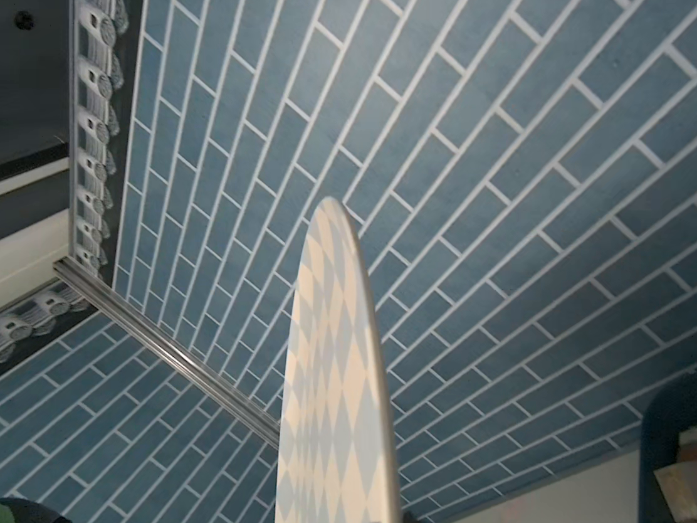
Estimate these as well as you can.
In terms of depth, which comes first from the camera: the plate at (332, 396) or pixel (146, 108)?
the plate at (332, 396)
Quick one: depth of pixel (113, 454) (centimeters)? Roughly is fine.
78 cm
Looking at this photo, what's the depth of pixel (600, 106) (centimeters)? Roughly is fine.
39 cm
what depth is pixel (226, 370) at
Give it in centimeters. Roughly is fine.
92 cm
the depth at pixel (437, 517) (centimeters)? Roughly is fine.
85 cm
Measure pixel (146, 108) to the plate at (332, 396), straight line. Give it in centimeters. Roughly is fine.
63 cm
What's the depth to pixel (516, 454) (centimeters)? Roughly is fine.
66 cm
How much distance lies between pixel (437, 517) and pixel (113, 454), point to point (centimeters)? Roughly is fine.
64 cm
